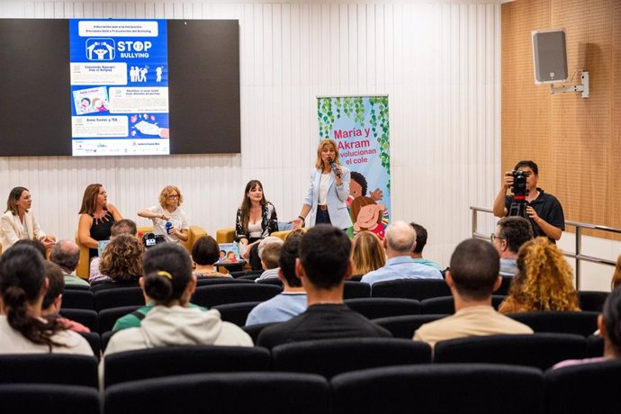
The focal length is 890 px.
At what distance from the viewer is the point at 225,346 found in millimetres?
2840

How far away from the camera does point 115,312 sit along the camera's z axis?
14.4 feet

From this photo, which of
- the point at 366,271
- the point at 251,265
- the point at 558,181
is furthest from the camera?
the point at 558,181

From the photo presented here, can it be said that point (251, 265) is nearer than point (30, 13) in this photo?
Yes

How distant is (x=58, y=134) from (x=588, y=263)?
245 inches

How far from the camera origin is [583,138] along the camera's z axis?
31.9ft

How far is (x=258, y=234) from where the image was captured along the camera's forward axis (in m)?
9.68

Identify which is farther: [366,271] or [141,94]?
[141,94]

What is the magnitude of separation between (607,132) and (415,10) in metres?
3.25

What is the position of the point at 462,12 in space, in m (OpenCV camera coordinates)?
(1.97, -2.53, 11.59)

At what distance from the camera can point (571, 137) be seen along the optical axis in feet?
32.6

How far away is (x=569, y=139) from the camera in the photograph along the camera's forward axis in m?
9.99

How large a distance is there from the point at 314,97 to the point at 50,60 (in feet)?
10.5

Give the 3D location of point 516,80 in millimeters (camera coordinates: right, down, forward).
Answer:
(2618, -1610, 11359)

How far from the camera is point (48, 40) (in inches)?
412

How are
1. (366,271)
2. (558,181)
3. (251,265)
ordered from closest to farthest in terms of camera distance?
(366,271)
(251,265)
(558,181)

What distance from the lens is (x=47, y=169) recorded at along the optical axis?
10617 mm

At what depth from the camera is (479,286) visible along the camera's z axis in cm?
343

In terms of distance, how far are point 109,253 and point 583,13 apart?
20.6 feet

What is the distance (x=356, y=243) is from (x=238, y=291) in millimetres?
1631

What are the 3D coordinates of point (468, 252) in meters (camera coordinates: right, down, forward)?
(0.62, 0.18, 3.48)

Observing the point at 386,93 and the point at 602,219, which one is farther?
the point at 386,93

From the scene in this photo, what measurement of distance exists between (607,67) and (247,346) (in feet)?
24.5
